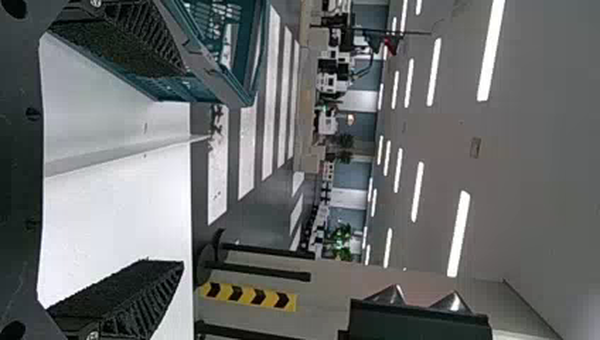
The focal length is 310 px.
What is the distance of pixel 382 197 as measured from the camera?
1060.2 cm

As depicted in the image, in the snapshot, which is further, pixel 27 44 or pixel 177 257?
pixel 177 257

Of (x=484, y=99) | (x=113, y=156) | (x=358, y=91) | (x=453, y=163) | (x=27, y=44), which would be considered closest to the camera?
(x=27, y=44)

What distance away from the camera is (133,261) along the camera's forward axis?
0.466 m

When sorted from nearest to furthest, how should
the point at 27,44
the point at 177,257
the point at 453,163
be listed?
the point at 27,44
the point at 177,257
the point at 453,163

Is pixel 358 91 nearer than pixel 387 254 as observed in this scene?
No

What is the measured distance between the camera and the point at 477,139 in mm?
3741

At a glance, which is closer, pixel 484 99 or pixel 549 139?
pixel 549 139

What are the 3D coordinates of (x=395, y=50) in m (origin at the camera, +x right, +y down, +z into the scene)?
(1.881, -2.336, 6.033)

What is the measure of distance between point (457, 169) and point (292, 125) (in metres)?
3.090

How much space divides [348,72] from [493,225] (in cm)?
729.0

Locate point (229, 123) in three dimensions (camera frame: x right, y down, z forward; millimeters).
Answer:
(-643, -410, 2816)

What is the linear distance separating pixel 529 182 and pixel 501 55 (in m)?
1.564

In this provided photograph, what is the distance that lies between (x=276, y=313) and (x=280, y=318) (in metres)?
0.048

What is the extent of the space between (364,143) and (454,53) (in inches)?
344.34

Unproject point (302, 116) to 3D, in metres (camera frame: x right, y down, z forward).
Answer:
(0.044, -1.164, 6.919)

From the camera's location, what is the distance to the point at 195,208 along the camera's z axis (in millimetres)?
2313

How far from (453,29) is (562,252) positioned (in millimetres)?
4176

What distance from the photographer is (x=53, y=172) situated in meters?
0.286

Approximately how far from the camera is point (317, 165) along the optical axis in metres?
6.887

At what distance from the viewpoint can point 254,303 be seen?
2418mm

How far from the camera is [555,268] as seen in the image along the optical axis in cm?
225.9

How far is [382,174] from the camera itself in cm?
1120.0
